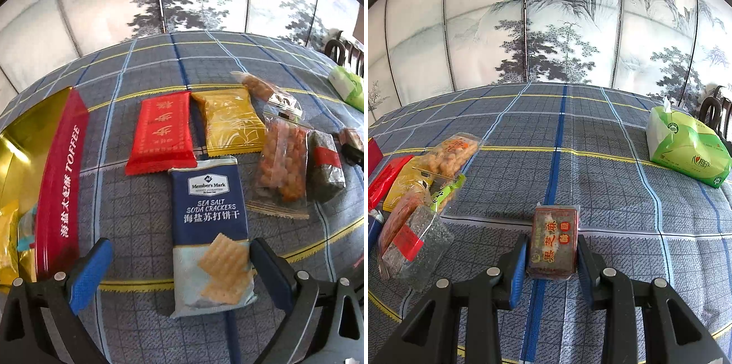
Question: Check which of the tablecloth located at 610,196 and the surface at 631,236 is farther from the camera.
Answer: tablecloth located at 610,196

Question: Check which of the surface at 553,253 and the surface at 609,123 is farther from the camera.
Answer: surface at 609,123

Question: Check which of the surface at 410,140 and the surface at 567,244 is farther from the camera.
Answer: surface at 410,140

